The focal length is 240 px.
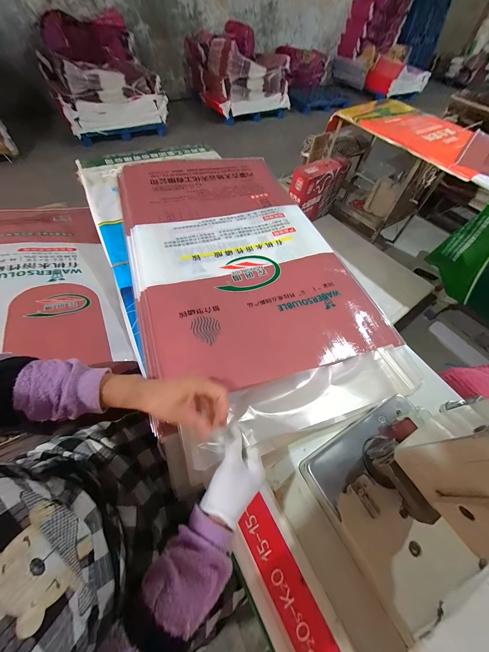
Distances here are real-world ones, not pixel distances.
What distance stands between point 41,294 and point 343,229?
1492 millimetres

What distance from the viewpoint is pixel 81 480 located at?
35.6cm

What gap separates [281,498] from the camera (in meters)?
0.401

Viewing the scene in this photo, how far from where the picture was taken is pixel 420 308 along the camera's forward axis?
1.541m

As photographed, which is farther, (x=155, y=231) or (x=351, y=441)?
(x=155, y=231)

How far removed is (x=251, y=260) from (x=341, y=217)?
154.5cm

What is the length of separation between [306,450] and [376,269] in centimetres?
127.4

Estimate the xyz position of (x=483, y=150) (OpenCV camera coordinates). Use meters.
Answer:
(1.117, -0.821, 1.114)

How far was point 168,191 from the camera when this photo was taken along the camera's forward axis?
78.3 cm

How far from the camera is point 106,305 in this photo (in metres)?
0.590

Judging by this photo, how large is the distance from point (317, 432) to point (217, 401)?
23.5 centimetres

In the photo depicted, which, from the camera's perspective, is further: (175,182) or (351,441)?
(175,182)

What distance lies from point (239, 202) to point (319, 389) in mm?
643

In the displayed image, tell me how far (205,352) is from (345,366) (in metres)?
0.291

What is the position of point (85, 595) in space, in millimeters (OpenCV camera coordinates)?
(-153, 259, 229)

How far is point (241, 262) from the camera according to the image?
647mm

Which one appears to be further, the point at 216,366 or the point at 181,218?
the point at 181,218

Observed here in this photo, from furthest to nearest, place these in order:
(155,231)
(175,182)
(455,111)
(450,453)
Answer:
1. (455,111)
2. (175,182)
3. (155,231)
4. (450,453)

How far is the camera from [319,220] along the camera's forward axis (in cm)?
155.9

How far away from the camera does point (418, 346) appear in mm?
1371

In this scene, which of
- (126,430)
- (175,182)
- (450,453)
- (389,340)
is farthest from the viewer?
(175,182)

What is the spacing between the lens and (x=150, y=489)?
0.433 m

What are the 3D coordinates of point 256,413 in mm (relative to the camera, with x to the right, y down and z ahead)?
(19, 143, 389)
